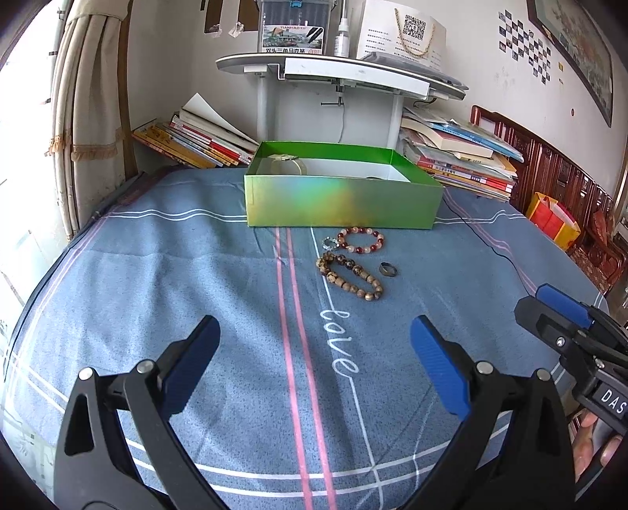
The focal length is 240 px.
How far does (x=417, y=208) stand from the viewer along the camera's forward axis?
1.052 feet

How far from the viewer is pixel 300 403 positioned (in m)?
0.144

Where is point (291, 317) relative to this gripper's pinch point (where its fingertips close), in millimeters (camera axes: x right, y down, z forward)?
(-20, 25, 76)

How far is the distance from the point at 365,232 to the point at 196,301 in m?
0.229

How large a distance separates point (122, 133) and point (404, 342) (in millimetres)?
579

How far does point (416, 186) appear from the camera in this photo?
30.0 centimetres

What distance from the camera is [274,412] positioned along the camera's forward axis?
0.447 ft

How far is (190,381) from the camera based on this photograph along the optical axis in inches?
2.86

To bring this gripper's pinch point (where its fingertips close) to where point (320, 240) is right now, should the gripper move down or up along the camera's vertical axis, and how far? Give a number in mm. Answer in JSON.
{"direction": "up", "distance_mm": 46}

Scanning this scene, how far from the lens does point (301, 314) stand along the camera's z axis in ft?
0.689

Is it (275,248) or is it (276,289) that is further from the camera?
(275,248)

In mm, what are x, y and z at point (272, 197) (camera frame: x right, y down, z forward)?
(-51, -64, 292)

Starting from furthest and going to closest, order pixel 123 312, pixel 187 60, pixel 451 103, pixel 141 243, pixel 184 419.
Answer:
pixel 451 103
pixel 187 60
pixel 141 243
pixel 123 312
pixel 184 419

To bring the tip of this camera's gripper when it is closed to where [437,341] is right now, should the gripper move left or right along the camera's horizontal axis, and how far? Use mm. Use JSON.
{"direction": "right", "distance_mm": 51}

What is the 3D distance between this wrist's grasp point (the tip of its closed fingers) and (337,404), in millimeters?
78

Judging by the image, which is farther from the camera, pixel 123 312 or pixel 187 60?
pixel 187 60

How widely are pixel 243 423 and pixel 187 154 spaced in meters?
0.533

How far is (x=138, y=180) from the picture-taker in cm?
41.3

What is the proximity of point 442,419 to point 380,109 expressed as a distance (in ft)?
2.310

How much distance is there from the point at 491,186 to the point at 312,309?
58.8cm

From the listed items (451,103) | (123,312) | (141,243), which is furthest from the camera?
(451,103)

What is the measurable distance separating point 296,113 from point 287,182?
420 mm

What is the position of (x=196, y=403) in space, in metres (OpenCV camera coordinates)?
(-0.084, 0.111, 0.132)

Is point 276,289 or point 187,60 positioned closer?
point 276,289

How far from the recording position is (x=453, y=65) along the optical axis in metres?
0.502

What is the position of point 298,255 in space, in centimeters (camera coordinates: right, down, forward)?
(-1.7, 0.7, 27.7)

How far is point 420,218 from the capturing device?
33.2 centimetres
